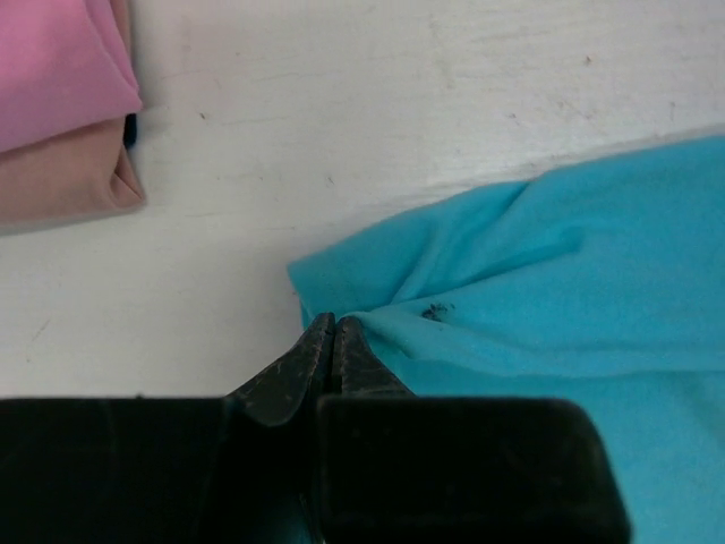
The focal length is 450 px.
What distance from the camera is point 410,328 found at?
18.0 cm

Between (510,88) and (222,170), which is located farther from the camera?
(222,170)

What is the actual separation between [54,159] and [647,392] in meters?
0.257

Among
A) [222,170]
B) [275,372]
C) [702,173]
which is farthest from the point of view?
[222,170]

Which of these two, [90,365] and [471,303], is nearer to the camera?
[471,303]

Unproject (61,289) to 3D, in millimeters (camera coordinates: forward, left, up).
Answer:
(218, 145, -7)

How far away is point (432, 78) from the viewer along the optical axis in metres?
0.182

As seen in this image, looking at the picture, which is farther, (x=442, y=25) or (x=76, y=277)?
(x=76, y=277)

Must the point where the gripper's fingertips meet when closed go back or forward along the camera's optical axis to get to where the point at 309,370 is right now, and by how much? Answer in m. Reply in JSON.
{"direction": "back", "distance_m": 0.054}

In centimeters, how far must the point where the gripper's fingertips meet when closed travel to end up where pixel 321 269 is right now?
4.8

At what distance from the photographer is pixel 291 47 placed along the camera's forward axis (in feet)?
0.626

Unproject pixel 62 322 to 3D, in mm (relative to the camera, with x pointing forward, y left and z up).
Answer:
(219, 145, -23)

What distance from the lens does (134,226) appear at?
0.686 ft

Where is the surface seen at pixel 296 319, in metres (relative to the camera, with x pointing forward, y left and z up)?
(0.200, 0.026, -0.019)

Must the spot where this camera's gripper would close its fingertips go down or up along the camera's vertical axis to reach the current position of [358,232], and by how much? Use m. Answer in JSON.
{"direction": "up", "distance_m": 0.035}

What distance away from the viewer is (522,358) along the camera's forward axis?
0.178 m

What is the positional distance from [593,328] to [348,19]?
0.161m

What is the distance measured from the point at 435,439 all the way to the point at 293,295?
0.557ft

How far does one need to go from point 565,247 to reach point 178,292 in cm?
17.1

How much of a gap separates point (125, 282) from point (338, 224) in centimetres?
10.8

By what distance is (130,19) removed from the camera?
0.662 feet

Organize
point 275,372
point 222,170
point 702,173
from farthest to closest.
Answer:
point 222,170
point 702,173
point 275,372

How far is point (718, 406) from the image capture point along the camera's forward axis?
6.85 inches

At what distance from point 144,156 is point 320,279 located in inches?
3.99

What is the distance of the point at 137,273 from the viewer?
211mm

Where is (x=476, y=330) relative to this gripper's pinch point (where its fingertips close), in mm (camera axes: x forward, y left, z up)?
(33, -55, -5)

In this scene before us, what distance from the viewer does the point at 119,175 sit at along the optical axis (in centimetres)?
19.4
